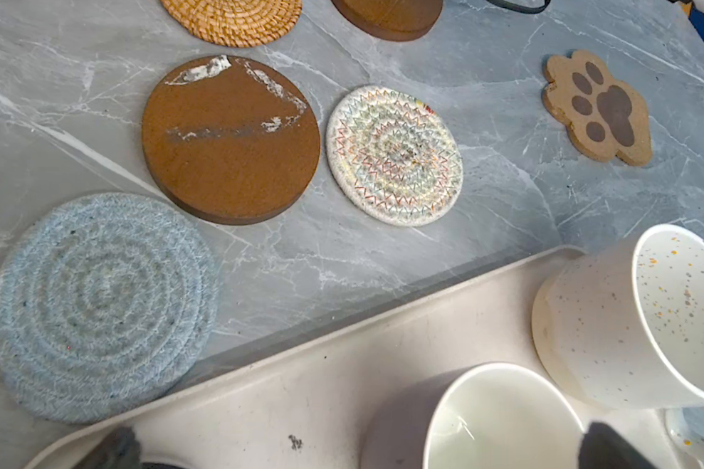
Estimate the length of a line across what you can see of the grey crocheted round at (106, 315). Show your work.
Physical size ≈ 10.4 cm
Edge pixels: (62, 204), (142, 403)
Size in pixels = √((142 - 62)² + (403 - 204)²) = 214 px
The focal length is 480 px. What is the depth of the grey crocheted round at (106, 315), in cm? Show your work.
Distance from the camera = focal length × physical size / size in pixels = 480 × 10.4 / 214 = 23.3 cm
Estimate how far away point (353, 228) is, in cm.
31.7
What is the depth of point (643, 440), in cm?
32.7
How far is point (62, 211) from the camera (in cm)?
25.2
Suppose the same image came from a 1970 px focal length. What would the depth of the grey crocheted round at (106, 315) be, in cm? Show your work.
Distance from the camera = focal length × physical size / size in pixels = 1970 × 10.4 / 214 = 95.7 cm
